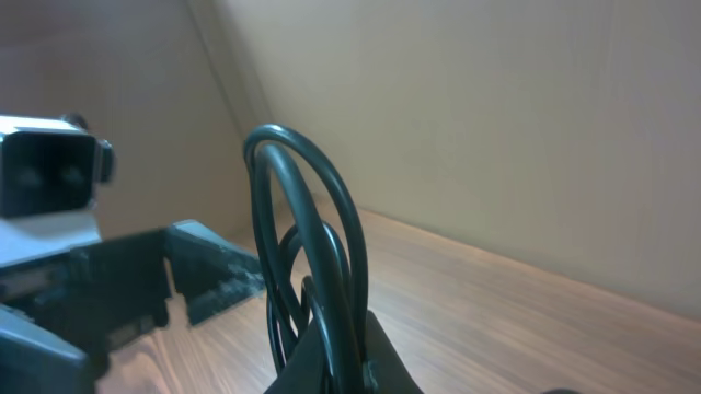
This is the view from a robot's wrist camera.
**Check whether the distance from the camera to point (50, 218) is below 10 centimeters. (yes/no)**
no

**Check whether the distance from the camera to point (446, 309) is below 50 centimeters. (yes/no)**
no

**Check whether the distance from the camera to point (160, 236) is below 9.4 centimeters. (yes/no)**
no

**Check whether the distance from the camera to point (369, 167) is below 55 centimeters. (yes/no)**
no

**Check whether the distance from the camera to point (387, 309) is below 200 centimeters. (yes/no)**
yes

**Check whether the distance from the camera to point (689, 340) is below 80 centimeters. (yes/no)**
yes

